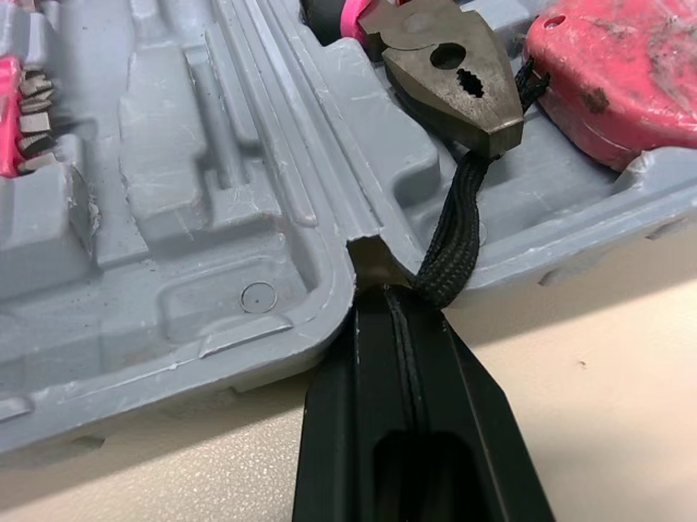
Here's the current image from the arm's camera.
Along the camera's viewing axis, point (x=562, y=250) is 76 mm out.
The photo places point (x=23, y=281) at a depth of 88 mm.
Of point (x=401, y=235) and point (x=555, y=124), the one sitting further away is point (x=555, y=124).
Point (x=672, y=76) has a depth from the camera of 89 mm.
